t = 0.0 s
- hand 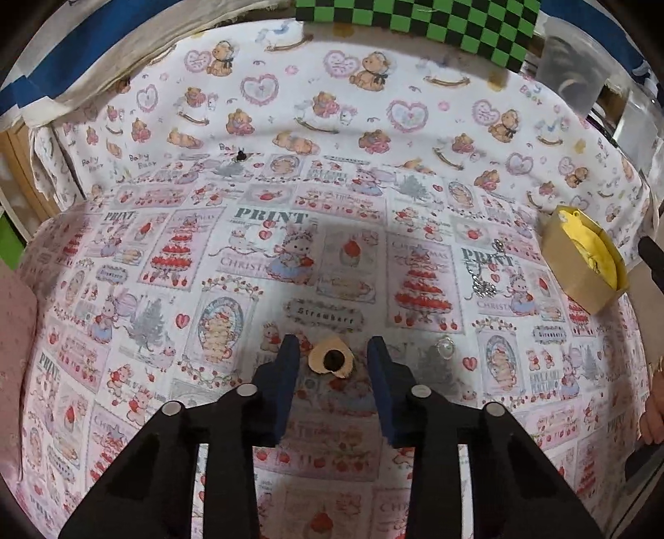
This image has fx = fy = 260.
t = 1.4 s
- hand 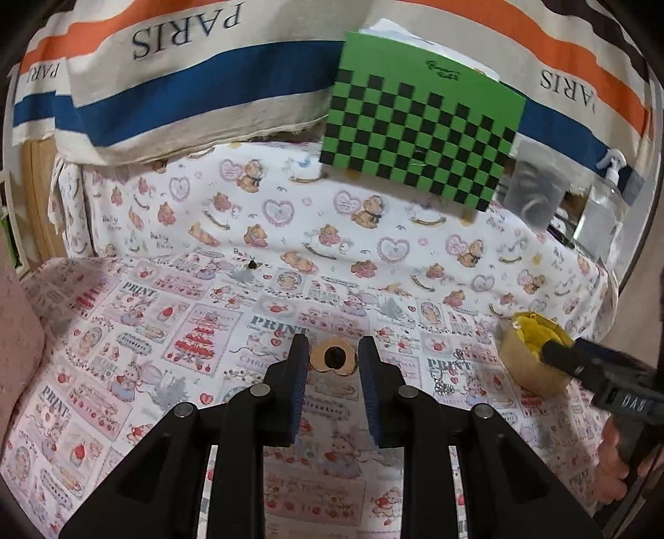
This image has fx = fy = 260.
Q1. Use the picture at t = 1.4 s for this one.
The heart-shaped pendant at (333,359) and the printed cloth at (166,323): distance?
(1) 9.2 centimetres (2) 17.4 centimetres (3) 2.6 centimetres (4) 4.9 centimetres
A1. (2) 17.4 centimetres

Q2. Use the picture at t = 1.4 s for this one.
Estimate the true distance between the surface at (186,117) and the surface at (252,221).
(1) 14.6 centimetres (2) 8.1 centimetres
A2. (1) 14.6 centimetres

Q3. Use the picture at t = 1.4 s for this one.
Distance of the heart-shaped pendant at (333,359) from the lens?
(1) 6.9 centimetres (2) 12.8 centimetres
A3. (2) 12.8 centimetres

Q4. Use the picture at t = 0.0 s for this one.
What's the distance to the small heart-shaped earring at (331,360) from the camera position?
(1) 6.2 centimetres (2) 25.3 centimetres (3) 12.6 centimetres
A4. (3) 12.6 centimetres

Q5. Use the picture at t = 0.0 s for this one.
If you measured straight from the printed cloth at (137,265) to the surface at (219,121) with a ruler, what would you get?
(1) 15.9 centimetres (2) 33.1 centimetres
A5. (1) 15.9 centimetres

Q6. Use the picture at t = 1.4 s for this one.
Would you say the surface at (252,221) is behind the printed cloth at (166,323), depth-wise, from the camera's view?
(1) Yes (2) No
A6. (1) Yes

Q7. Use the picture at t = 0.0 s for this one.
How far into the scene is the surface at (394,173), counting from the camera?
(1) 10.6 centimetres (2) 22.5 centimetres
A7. (2) 22.5 centimetres

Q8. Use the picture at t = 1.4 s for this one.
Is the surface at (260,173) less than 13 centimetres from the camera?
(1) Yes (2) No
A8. (2) No

